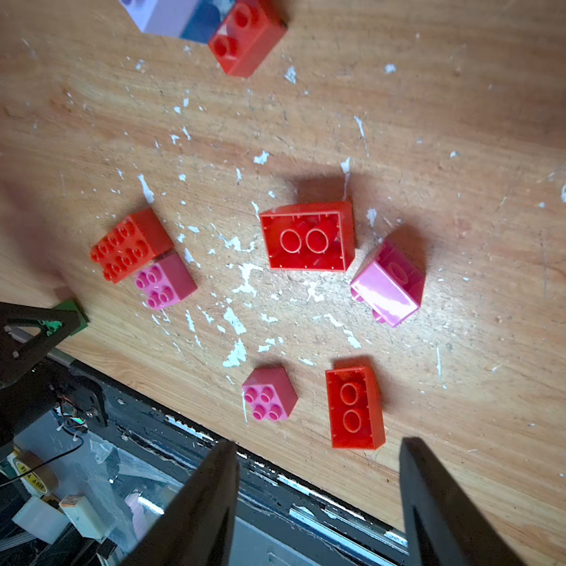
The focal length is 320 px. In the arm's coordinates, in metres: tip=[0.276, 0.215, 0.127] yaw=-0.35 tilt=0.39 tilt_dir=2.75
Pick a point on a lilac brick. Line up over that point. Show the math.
Lilac brick: pixel (389, 284)
Going straight down, the gripper lands at: (381, 314)
Offset right in the picture ≈ 0.002 m
Offset up in the picture ≈ 0.017 m
Picture right, in the arm's axes = (cos(yaw), sin(yaw)) = (cos(-0.35), sin(-0.35)) = (0.939, -0.343)
Picture up, in the arm's axes = (-sin(yaw), cos(yaw)) = (0.343, 0.939)
Move = offset right × picture right + offset up × picture up = 0.002 × (0.939, -0.343) + 0.017 × (0.343, 0.939) = (0.008, 0.015) m
New position = tip + move = (0.276, 0.215) + (0.008, 0.015) = (0.284, 0.230) m
Distance to move = √(0.008² + 0.015²) = 0.017 m
Lined up already (within 0.02 m)? 0.017 < 0.02, so yes
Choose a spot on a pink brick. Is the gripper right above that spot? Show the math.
Pink brick: pixel (165, 284)
Going straight down, the gripper lands at: (381, 314)
Offset right in the picture ≈ -0.164 m
Offset up in the picture ≈ -0.021 m, after correcting for the viewing angle (in raw pixels, the point is above the landing spot)
Picture right, in the arm's axes = (cos(yaw), sin(yaw)) = (cos(-0.35), sin(-0.35)) = (0.939, -0.343)
Picture up, in the arm's axes = (-sin(yaw), cos(yaw)) = (0.343, 0.939)
Move = offset right × picture right + offset up × picture up = -0.164 × (0.939, -0.343) + (-0.021) × (0.343, 0.939) = (-0.161, 0.037) m
New position = tip + move = (0.276, 0.215) + (-0.161, 0.037) = (0.115, 0.252) m
Distance to move = √((-0.161)² + 0.037²) = 0.165 m
Lined up (within 0.02 m)? 0.165 ≥ 0.02, so no
